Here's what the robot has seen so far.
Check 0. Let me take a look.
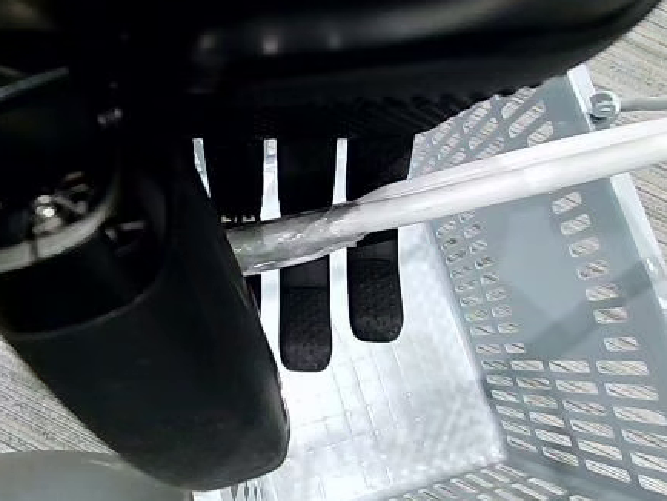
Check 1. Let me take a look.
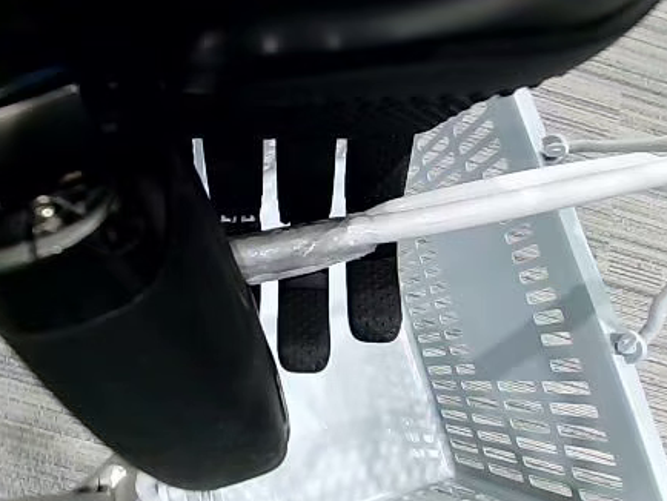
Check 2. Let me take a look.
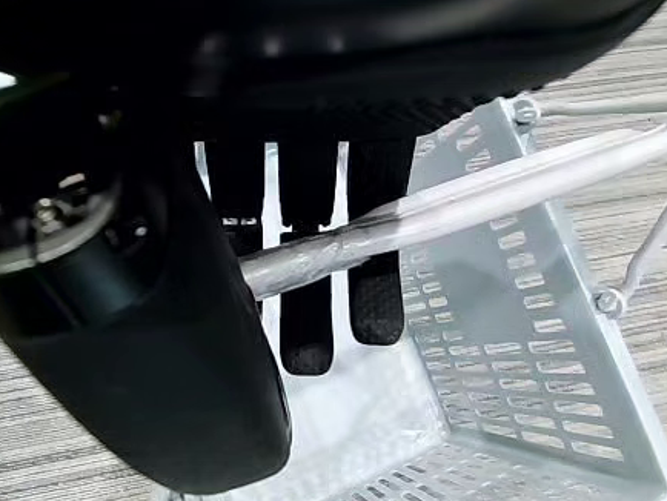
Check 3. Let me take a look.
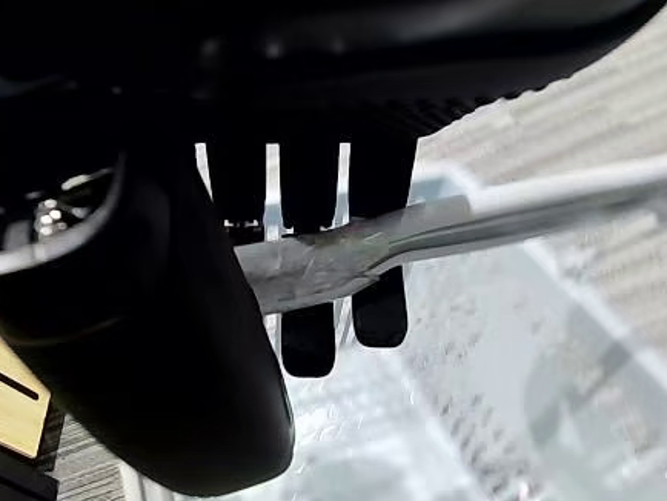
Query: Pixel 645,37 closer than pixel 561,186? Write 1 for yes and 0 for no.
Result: 0
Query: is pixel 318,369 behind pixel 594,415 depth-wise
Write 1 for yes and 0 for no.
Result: 0
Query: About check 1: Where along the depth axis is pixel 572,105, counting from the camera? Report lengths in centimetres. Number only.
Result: 87.1
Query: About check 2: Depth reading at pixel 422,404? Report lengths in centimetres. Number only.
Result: 45.5
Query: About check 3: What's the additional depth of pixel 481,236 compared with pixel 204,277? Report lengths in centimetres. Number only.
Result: 6.0
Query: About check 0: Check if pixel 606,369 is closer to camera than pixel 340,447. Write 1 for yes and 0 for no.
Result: 1
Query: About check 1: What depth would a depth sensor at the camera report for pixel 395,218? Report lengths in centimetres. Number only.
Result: 10.5
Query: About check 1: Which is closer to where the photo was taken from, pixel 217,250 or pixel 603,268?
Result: pixel 217,250
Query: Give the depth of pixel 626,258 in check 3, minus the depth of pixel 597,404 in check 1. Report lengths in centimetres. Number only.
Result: 55.4
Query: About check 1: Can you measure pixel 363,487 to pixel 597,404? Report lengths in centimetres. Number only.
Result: 23.6
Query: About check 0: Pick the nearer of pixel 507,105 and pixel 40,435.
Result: pixel 507,105
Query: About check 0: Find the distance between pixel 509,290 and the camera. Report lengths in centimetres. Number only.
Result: 36.0
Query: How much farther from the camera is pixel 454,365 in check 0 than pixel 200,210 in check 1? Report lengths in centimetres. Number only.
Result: 37.6
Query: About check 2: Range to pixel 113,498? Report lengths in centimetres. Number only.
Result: 54.5
